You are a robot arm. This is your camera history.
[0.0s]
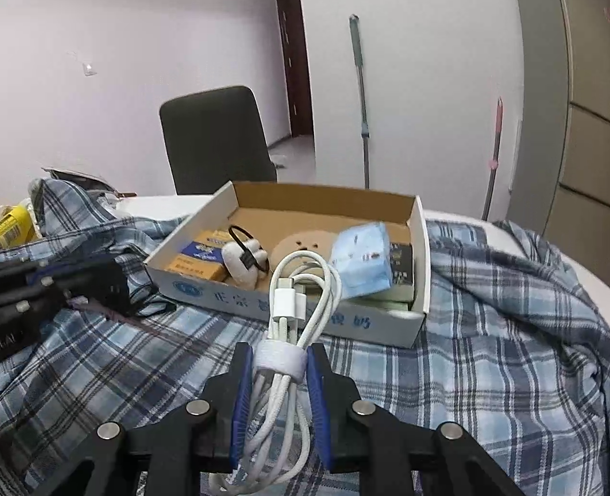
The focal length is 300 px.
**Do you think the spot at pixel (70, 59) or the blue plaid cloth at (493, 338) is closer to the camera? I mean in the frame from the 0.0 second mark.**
The blue plaid cloth at (493, 338) is closer to the camera.

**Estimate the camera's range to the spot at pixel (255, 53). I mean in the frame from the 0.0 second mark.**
Estimated at 291.7 cm.

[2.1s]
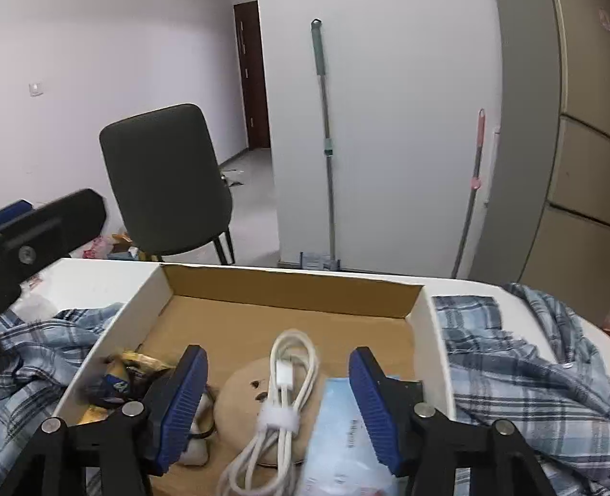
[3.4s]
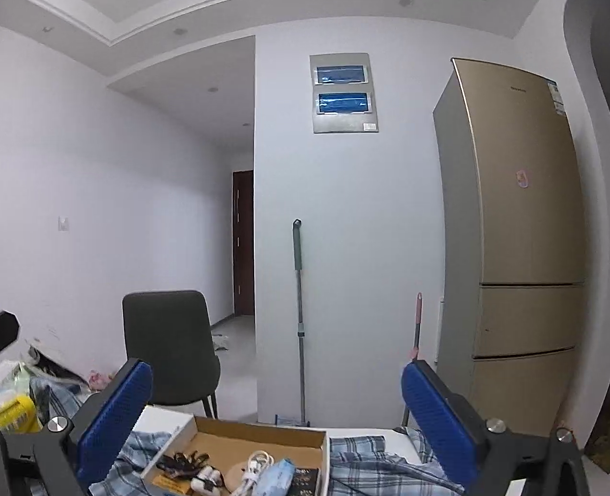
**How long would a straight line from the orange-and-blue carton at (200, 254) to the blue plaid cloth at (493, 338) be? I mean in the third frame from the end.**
28.4 cm or so.

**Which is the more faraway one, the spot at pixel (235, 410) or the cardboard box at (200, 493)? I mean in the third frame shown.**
The spot at pixel (235, 410) sits farther back.

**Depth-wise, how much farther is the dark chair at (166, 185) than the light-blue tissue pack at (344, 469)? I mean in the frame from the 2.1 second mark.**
Around 77.6 cm deeper.

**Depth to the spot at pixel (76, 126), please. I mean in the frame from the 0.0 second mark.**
About 125.5 cm.

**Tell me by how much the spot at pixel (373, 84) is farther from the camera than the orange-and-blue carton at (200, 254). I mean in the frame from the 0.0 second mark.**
The spot at pixel (373, 84) is 83.7 cm farther back.

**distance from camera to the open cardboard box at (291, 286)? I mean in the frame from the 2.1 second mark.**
Looks like 24.7 cm.

